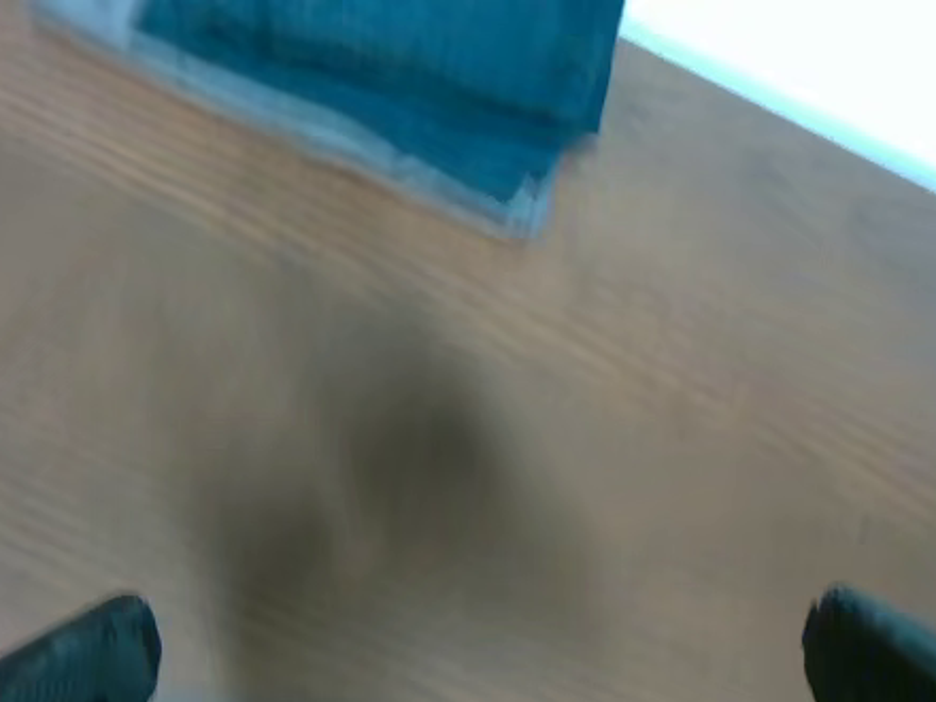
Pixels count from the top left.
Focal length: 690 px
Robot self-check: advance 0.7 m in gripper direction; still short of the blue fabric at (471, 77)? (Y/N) N
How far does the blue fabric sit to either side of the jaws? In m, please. Left: 0.007 m
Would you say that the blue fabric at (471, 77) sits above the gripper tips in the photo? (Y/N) Y
